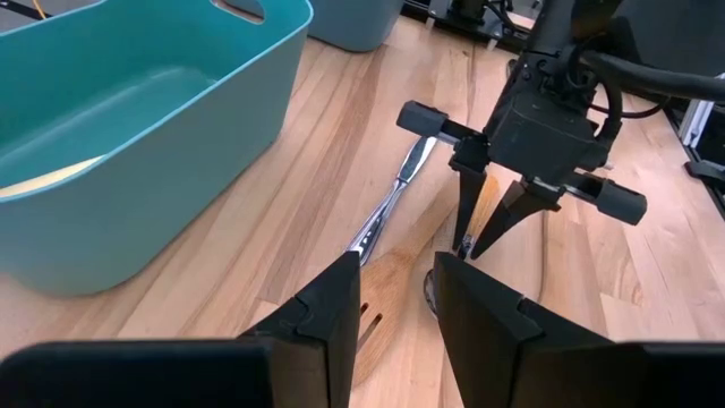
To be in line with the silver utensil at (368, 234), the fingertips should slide 8 millimetres left.
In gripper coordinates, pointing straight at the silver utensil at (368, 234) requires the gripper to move down.
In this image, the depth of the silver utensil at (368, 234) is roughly 305 millimetres.
